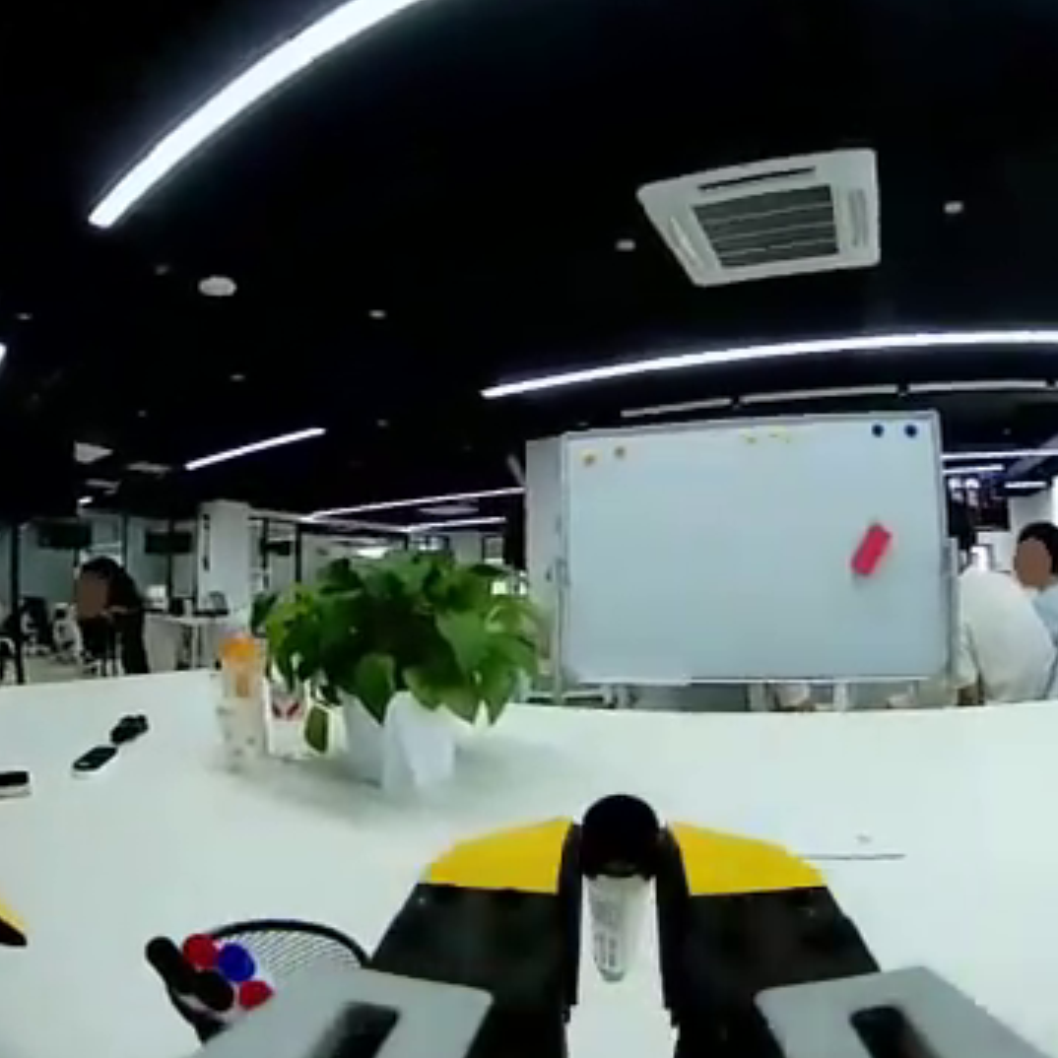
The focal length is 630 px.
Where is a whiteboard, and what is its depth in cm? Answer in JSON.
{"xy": [710, 533], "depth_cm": 139.8}
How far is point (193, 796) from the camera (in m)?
0.606
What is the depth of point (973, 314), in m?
3.257
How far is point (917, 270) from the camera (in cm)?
285.2
